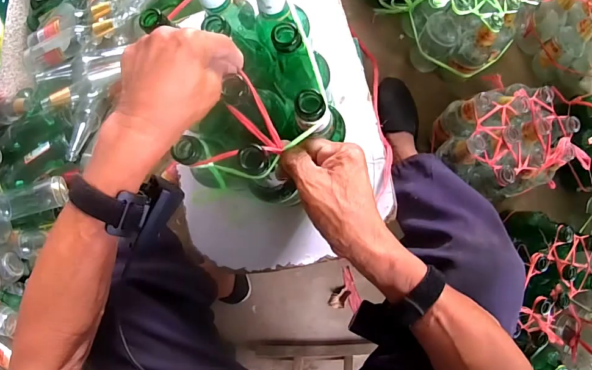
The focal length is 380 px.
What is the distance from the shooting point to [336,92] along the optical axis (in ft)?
1.881

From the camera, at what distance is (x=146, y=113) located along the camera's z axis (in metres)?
0.259

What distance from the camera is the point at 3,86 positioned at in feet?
2.370

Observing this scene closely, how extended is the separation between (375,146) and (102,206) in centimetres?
41.7

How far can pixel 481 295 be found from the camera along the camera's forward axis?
30.3cm

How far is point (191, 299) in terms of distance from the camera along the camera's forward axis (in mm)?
469

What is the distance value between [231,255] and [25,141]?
1.894ft

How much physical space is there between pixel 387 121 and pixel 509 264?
1.457 ft

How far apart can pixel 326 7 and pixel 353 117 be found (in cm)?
19.4

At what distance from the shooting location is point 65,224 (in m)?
0.244

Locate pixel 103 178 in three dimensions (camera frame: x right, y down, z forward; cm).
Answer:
(-14.2, -0.6, 25.4)

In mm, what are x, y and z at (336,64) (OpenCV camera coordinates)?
(70, -188, 575)

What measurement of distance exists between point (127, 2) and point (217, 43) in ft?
2.303

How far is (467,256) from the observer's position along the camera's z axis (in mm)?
337

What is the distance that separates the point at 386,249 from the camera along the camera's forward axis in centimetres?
29.1

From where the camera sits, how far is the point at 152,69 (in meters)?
0.262

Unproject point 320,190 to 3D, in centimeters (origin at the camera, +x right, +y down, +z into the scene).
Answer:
(2.0, 0.4, 30.2)

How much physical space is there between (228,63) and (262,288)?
1.878 ft
